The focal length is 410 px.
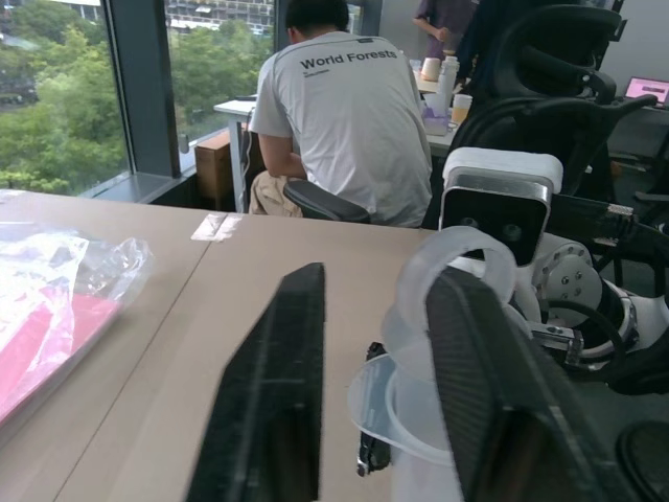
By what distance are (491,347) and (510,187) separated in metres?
0.11

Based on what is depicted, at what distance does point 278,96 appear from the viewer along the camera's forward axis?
101.9 centimetres

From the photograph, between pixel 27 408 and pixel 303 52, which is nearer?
pixel 27 408

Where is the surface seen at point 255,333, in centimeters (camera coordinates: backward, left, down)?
(-7.2, 1.4, 1.4)

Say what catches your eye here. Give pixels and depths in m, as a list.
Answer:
- person [345,116]: 0.979 m

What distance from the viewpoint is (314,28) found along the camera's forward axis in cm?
105.1

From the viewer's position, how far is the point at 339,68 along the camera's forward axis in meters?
0.99

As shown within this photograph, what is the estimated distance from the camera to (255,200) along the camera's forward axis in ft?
3.91

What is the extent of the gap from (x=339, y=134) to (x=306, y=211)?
20.4cm

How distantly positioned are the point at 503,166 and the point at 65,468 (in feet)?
1.14

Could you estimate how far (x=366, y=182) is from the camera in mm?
1004

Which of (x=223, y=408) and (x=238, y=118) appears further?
(x=238, y=118)

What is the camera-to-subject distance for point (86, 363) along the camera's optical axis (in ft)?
1.23

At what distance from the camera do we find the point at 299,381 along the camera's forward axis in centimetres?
6.1

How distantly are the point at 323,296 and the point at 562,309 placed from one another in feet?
0.77

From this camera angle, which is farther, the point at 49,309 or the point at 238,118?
the point at 238,118

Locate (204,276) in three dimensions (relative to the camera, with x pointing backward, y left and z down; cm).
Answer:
(-50.9, 16.1, 2.9)

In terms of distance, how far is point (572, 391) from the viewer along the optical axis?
0.203 ft
